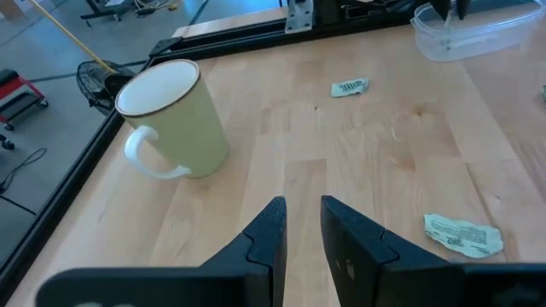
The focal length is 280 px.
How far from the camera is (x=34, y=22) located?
449.5 centimetres

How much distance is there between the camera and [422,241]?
240 millimetres

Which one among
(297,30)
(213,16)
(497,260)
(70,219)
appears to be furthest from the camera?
(213,16)

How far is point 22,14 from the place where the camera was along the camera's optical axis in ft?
15.010

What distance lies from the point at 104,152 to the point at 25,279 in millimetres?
191

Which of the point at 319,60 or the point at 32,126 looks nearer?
the point at 319,60

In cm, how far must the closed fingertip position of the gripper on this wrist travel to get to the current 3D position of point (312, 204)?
18.5

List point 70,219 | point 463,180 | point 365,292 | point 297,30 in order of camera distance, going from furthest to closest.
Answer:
1. point 297,30
2. point 70,219
3. point 463,180
4. point 365,292

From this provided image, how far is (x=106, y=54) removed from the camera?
9.958ft

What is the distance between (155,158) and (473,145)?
15.59 inches

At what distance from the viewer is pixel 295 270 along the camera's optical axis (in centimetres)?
25.0

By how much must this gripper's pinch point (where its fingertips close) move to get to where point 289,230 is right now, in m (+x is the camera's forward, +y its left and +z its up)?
(0.167, -0.004, -0.055)

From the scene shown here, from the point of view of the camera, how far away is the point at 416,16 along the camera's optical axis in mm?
398

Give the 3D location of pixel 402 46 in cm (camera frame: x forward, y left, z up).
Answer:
(42.9, -19.9, 17.2)

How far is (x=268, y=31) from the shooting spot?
549mm

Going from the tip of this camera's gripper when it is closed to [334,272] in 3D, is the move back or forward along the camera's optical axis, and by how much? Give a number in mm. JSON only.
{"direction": "back", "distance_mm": 21}

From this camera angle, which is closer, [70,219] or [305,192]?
[305,192]

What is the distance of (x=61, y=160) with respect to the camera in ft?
6.327

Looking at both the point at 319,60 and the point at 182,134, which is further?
the point at 319,60

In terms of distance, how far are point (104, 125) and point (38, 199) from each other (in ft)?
5.812

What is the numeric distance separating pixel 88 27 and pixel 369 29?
462.0 centimetres

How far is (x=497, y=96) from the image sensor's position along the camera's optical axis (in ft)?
1.057

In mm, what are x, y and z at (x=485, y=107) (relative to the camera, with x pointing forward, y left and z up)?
(317, -244, 57)

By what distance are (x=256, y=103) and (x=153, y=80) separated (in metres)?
0.161

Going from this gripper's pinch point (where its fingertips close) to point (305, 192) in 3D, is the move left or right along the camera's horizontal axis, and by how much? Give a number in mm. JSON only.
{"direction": "right", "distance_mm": 23}

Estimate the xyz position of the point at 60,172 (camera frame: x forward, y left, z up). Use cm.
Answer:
(184.6, 145.3, -11.0)

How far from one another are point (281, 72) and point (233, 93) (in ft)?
0.288
